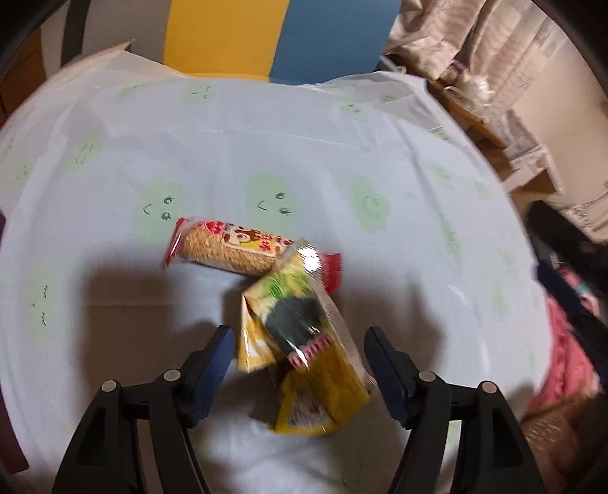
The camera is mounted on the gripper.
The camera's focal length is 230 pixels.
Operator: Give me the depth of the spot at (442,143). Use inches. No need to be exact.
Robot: 14
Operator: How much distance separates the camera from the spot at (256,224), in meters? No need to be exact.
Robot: 0.17
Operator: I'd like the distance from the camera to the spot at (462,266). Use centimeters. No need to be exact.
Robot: 23
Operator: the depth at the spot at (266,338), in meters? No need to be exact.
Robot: 0.12
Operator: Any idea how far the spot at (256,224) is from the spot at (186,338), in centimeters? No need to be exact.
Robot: 10
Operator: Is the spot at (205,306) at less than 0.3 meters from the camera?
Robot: yes
